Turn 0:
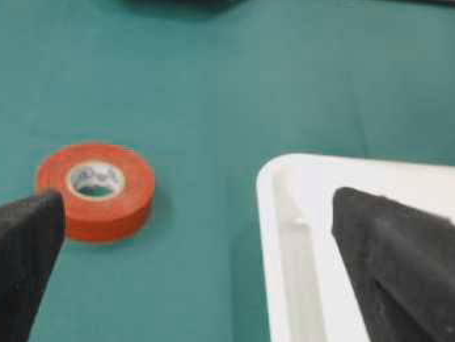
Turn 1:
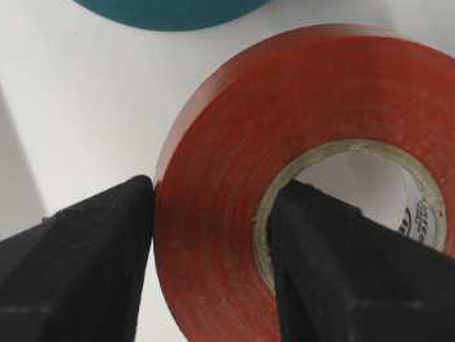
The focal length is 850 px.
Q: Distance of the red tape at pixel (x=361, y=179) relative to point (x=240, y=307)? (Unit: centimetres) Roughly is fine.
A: 5 cm.
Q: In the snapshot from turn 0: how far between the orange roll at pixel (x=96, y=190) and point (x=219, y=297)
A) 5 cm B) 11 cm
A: B
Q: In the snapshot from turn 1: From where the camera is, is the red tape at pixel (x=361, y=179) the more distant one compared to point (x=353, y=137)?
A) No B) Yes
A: B
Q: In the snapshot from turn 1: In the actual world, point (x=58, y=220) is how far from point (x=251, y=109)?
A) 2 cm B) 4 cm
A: B
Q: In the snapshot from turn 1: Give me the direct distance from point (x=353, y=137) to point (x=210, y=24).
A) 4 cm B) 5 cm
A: B
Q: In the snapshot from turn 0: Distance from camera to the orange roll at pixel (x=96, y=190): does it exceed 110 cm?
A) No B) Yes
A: A
